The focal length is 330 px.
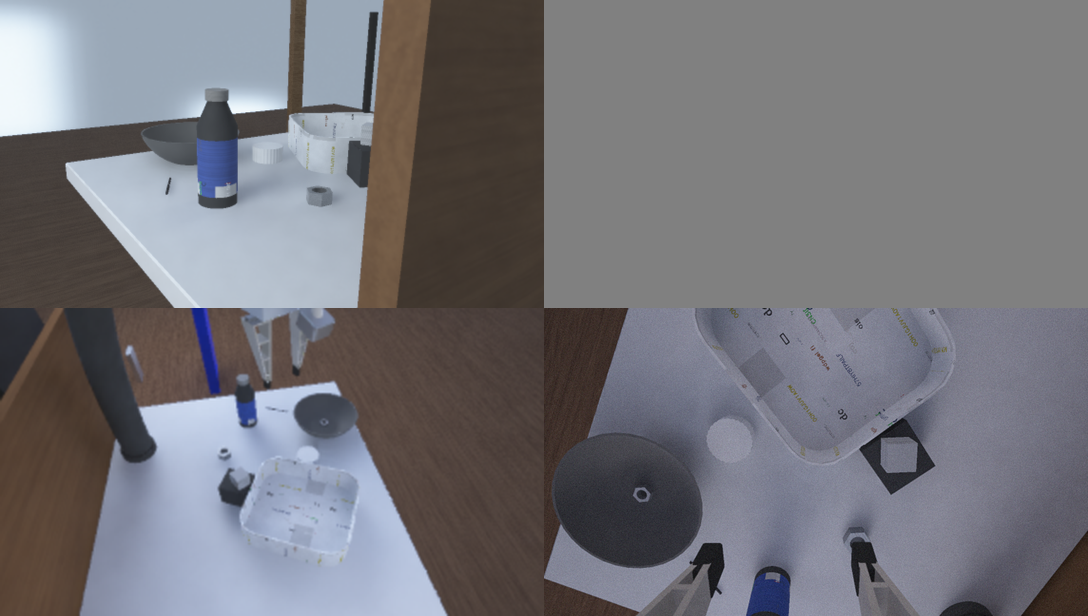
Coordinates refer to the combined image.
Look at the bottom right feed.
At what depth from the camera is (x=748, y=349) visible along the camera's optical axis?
0.384 m

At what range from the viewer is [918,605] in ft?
1.631

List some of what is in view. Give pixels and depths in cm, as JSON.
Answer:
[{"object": "cube", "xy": [899, 454], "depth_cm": 33.8}, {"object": "bin", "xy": [830, 370], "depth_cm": 39.4}, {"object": "bowl", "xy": [613, 506], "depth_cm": 42.9}, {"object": "nut", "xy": [853, 534], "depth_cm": 44.1}, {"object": "box", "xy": [896, 478], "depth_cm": 37.8}, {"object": "cap", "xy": [731, 438], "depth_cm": 39.0}]

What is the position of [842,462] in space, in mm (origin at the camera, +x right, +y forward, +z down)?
(34, 430, 0)

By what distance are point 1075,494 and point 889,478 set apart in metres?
0.284

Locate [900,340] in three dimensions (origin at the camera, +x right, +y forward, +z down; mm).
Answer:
(99, 387, -142)

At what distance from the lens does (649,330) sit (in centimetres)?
37.8

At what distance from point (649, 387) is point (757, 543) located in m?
0.243

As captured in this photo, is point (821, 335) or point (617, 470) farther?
point (617, 470)

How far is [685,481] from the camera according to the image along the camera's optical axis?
41.5 centimetres

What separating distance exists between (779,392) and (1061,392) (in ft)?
1.145

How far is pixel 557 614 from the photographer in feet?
4.863

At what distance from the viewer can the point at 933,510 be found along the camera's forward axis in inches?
17.85

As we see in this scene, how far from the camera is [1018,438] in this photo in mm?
428

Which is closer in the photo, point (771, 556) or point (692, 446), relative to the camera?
point (692, 446)

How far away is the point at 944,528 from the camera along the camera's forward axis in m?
0.462

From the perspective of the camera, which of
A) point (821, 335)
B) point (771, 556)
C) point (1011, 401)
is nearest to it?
point (821, 335)

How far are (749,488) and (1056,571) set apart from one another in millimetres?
471
